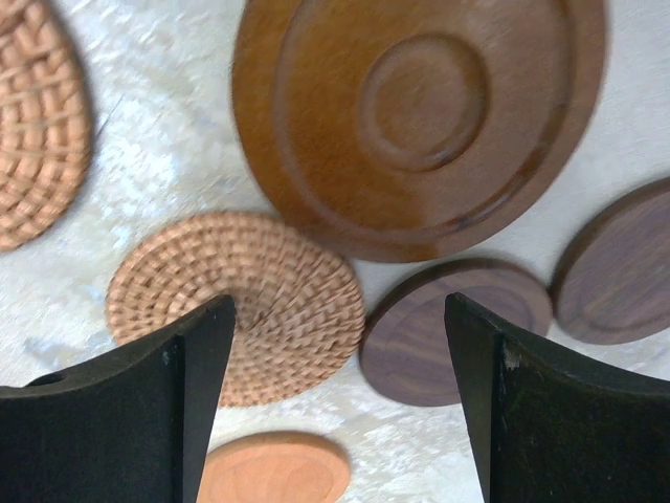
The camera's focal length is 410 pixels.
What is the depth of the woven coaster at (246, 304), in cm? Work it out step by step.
Actual size ≈ 9.7 cm
Edge pixels: (136, 245), (341, 367)
Apparent size = sqrt((341 - 136)^2 + (367 - 245)^2) = 239 px
Distance from the camera = focal length * actual size / apparent size = 410 * 9.7 / 239 = 16.6 cm
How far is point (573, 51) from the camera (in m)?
0.12
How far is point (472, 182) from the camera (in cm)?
13.6
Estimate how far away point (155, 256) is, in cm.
13.9
